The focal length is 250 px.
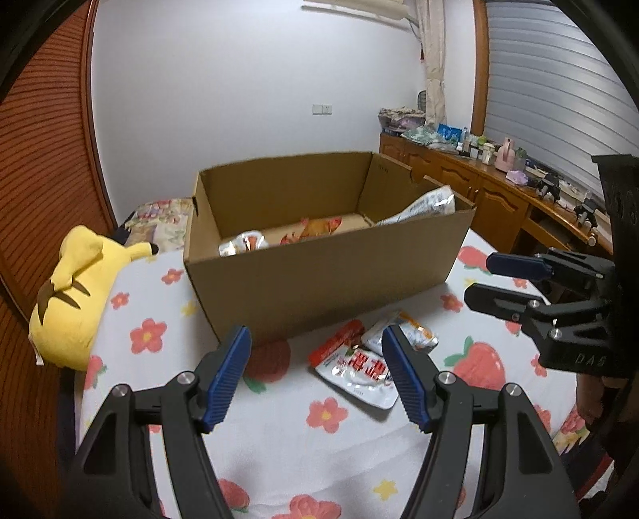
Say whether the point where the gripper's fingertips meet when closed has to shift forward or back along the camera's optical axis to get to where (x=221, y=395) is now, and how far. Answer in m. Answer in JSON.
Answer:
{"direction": "back", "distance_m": 0.056}

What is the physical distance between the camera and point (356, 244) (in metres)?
0.20

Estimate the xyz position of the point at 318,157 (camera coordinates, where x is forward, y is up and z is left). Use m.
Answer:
(0.378, 0.178, -0.001)

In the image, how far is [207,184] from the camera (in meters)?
0.33

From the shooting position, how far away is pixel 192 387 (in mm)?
68

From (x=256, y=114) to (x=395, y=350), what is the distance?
204.3 centimetres

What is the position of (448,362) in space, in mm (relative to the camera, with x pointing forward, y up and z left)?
(223, -104, -140)

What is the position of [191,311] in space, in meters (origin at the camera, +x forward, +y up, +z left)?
(0.270, -0.057, 0.156)

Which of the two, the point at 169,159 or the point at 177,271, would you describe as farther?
the point at 169,159

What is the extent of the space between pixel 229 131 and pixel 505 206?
6.540 feet

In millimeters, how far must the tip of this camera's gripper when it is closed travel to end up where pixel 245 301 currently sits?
83

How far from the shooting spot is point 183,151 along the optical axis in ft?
5.29

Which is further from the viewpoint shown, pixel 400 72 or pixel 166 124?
pixel 400 72

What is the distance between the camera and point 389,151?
200.9 cm

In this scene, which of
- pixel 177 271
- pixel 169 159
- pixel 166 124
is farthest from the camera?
pixel 169 159

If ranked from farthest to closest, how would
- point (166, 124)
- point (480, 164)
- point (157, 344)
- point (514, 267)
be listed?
point (166, 124), point (480, 164), point (157, 344), point (514, 267)

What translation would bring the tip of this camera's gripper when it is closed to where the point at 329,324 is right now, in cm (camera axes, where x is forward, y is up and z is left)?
(13.1, -3.0, -1.2)

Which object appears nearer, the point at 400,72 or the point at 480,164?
the point at 480,164

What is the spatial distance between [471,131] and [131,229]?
234.7 centimetres

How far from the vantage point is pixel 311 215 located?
1.426 ft

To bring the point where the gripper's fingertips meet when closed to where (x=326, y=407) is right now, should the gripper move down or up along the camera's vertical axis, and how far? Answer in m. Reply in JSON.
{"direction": "down", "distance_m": 0.091}

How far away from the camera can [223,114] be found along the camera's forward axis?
154.9cm

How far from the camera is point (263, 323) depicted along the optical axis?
0.711 ft

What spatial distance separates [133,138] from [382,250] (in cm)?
216.0

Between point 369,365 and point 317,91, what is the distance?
210.3 centimetres

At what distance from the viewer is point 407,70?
1.67 metres

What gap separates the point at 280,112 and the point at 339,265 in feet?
6.42
